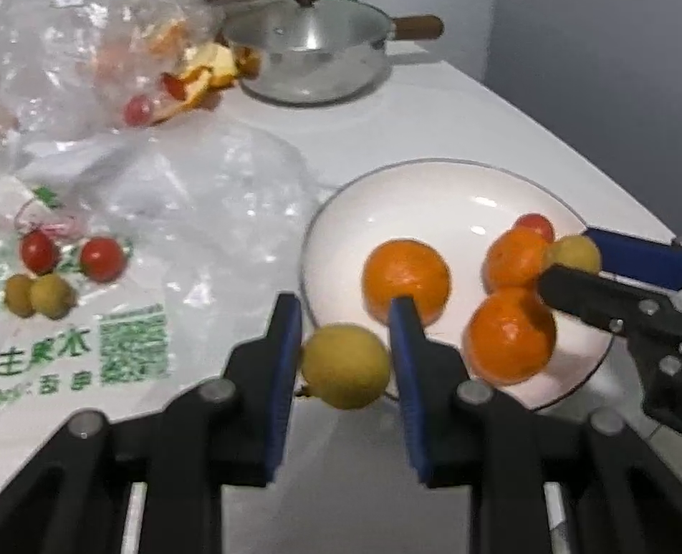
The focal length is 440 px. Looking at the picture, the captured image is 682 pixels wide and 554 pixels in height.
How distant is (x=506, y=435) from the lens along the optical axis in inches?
2.76

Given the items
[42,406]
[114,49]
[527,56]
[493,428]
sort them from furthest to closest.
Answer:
[527,56] > [114,49] > [42,406] > [493,428]

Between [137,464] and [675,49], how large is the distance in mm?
581

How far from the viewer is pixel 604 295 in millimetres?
132

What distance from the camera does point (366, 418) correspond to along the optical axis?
0.20 m

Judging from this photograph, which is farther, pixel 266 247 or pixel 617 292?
pixel 266 247

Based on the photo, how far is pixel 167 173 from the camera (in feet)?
0.73

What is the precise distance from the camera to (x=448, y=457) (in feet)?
0.24

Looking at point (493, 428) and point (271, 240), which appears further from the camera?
point (271, 240)

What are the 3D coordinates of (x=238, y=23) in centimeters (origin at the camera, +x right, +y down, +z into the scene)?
(-10.3, -24.7, 37.4)

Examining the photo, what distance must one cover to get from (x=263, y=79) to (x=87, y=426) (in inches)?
14.16

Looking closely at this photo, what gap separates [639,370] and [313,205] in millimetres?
178

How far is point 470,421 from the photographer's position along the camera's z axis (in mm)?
78

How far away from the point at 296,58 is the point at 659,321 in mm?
335

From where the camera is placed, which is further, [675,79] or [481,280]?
[675,79]

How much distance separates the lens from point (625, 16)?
1.218ft

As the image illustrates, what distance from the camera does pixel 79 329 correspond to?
0.749ft

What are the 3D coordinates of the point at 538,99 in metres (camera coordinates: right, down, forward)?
(0.291, -0.249, 0.556)

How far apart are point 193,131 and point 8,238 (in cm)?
15.9

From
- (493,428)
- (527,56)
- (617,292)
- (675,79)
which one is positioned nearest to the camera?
(493,428)

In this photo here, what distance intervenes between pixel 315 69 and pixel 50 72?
230 millimetres

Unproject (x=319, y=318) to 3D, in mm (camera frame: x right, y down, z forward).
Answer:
(-10, 20, 205)

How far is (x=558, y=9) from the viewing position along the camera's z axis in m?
0.44
